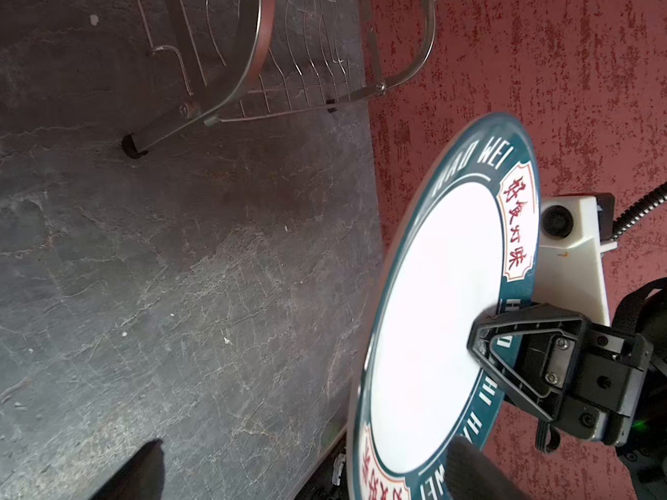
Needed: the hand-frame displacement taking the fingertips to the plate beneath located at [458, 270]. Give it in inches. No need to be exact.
Right 3in, then up 0in, then forward 3in
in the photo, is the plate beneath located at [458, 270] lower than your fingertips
No
